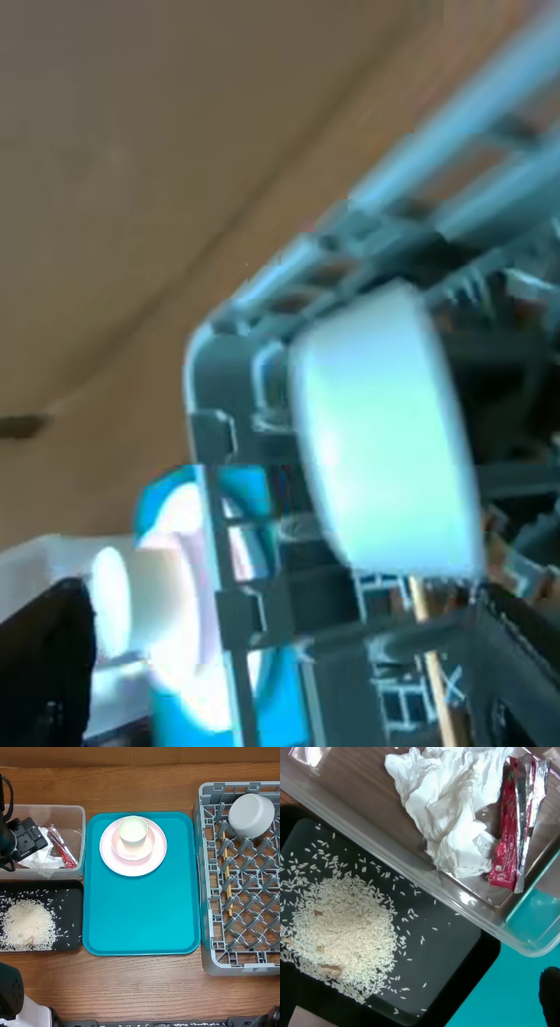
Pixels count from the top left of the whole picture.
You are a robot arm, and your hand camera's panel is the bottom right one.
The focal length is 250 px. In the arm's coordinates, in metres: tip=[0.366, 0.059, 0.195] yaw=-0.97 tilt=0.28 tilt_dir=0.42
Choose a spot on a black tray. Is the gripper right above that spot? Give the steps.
Black tray: at (483, 950)
Where the gripper would land: (411, 887)
Offset right in the image: about 0.087 m
Offset up in the image: about -0.077 m
Image right, in the arm's axes = (cos(yaw), sin(yaw)) = (cos(-0.97), sin(-0.97)) = (0.565, -0.825)
Image up, in the arm's axes = (-sin(yaw), cos(yaw)) = (0.825, 0.565)
Move = offset right * image right + offset up * image up = 0.087 * (0.565, -0.825) + (-0.077) * (0.825, 0.565) = (-0.014, -0.115) m
Target = tip + move = (0.366, 0.059) + (-0.014, -0.115) = (0.352, -0.056) m
Length of the move = sqrt((-0.014)^2 + (-0.115)^2) = 0.116 m
Lined up (within 0.02 m)? 0.116 >= 0.02, so no
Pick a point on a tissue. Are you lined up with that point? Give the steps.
Tissue: at (452, 801)
Where the gripper would land: (411, 887)
Offset right in the image: about 0.039 m
Offset up in the image: about 0.090 m
Image right, in the arm's axes = (cos(yaw), sin(yaw)) = (cos(-0.97), sin(-0.97)) = (0.565, -0.825)
Image up, in the arm's axes = (-sin(yaw), cos(yaw)) = (0.825, 0.565)
Move = offset right * image right + offset up * image up = 0.039 * (0.565, -0.825) + 0.090 * (0.825, 0.565) = (0.096, 0.019) m
Target = tip + move = (0.366, 0.059) + (0.096, 0.019) = (0.462, 0.078) m
Length of the move = sqrt(0.096^2 + 0.019^2) = 0.098 m
Lined up (within 0.02 m)? 0.098 >= 0.02, so no
